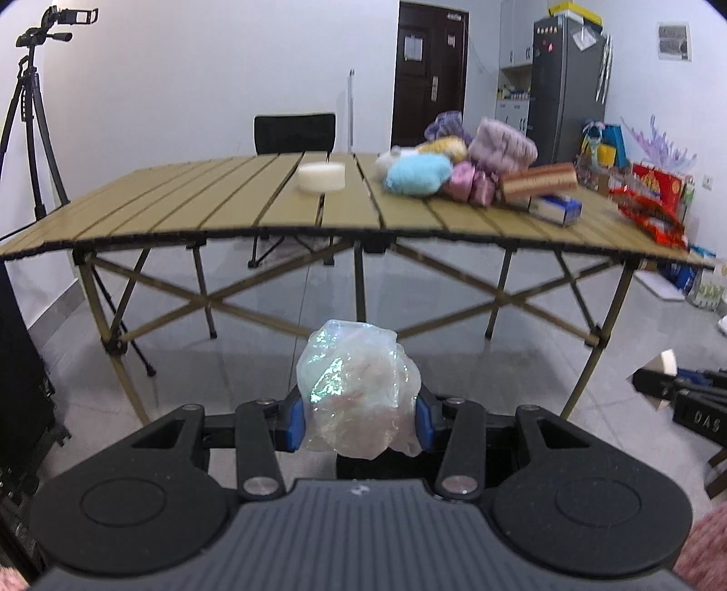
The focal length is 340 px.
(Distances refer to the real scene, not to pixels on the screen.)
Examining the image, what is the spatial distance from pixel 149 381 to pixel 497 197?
0.877 meters

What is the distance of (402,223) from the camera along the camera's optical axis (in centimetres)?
30.7

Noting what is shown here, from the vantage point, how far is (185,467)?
6.0cm

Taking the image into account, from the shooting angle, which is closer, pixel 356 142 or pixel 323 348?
pixel 323 348

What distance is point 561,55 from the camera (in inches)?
71.31

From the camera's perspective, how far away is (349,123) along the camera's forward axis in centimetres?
171.2

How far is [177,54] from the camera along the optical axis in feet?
4.425

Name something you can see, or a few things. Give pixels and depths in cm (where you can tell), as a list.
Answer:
- crumpled clear plastic bag (359, 387)
- striped box (539, 181): 35.0 cm
- black chair (294, 132): 131.2 cm
- fridge (568, 86): 194.8 cm
- slatted folding table (227, 204): 35.6 cm

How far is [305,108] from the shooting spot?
1.645 meters

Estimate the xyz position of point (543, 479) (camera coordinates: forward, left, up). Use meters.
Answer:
(0.056, -0.038, -0.036)

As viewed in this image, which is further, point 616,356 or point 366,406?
point 616,356

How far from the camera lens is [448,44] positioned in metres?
3.148

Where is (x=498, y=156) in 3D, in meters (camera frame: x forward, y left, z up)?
(0.364, -0.168, 0.182)

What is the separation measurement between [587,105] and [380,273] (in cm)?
250.8

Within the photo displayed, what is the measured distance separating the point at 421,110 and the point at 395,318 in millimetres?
3581

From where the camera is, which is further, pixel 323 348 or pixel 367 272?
pixel 367 272

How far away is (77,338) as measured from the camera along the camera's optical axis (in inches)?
33.61

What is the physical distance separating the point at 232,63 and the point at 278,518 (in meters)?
2.093
